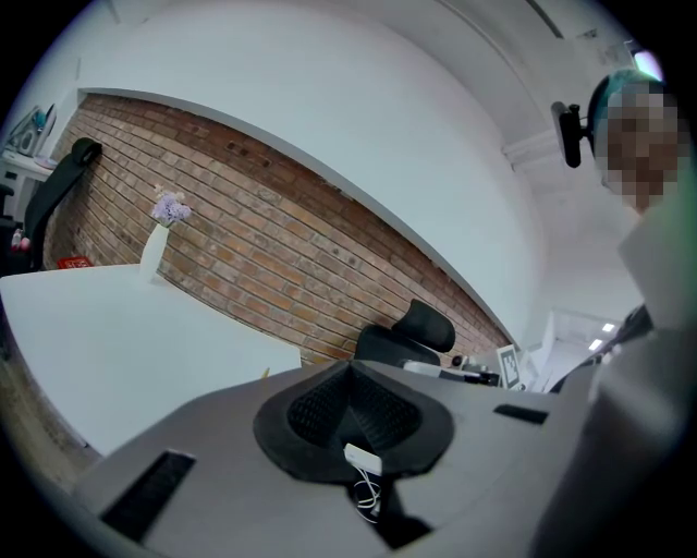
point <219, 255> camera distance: 22.0 inches
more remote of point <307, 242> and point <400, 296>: point <400, 296>
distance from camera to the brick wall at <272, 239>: 24.5 inches
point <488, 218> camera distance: 34.1 inches
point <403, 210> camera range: 25.1 inches
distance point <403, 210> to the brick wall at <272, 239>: 21.7 inches
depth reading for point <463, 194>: 30.0 inches
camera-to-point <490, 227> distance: 34.8 inches
